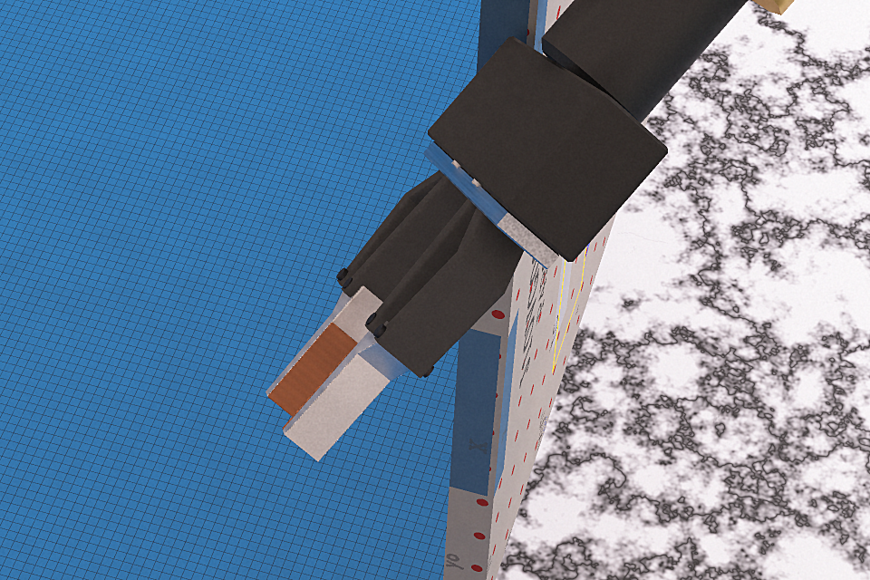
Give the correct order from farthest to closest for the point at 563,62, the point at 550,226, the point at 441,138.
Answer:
the point at 441,138 > the point at 563,62 > the point at 550,226

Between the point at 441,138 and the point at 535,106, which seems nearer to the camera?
the point at 535,106

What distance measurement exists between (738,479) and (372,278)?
0.438 meters

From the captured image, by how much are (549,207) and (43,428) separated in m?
1.625

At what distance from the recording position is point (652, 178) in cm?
136.4

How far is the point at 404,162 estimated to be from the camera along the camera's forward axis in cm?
254.3

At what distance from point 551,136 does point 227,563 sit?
4.981 feet

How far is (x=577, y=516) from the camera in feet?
4.039

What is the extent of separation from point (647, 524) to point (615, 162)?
49.3cm

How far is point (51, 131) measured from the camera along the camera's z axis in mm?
2554

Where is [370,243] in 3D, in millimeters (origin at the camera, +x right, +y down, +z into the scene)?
(-22, -16, 872)

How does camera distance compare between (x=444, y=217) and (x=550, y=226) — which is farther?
(x=444, y=217)

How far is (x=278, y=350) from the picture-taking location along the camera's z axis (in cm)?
239.5

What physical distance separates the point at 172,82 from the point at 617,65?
1826 mm

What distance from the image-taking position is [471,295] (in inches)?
30.91

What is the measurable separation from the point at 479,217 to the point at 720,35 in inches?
26.17

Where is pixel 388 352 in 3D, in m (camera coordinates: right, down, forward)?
(-0.014, 0.019, 0.799)

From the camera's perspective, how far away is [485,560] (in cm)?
115.7

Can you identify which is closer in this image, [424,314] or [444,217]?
[424,314]

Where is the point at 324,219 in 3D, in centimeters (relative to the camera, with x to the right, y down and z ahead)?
(-10.6, -6.8, 249.5)

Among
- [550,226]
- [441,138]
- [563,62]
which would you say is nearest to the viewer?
[550,226]

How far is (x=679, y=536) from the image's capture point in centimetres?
122.6

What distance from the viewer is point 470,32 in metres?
2.657
